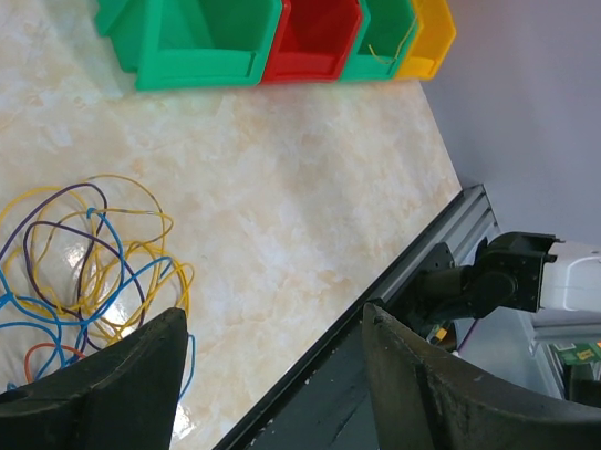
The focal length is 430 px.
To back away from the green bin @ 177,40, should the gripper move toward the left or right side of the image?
right

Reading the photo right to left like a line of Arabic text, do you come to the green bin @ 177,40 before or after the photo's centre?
after

